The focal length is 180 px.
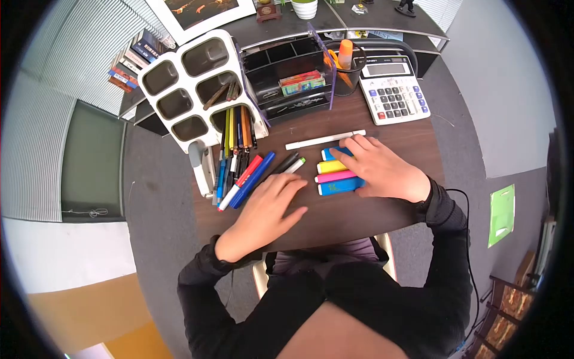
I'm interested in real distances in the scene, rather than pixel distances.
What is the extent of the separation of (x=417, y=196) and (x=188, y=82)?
420mm

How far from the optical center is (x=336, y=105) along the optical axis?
14.26 inches

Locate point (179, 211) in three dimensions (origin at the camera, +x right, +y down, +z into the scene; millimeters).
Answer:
(-797, 289, 1276)

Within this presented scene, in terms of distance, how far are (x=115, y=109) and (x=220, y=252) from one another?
227.6cm

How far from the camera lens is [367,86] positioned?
0.331m

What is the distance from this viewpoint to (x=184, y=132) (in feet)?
1.234

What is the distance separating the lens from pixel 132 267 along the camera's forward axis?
1373 millimetres

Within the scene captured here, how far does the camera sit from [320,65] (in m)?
0.280

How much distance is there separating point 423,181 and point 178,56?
439 millimetres

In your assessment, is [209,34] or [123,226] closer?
[209,34]

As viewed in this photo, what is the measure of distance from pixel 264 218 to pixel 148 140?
5.922ft

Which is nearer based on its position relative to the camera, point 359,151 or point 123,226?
point 359,151

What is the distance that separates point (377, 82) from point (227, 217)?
0.447 m

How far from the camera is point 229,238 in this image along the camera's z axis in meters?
0.267

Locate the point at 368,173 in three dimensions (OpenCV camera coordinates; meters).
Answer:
(0.135, -0.003, 0.261)

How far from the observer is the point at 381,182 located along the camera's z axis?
0.242 m

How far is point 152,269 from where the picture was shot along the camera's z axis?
53.37 inches

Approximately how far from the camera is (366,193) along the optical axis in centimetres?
28.6

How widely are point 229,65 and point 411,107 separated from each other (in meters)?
0.375

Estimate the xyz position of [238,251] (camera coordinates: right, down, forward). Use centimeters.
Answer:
(-6.5, 11.9, 26.2)
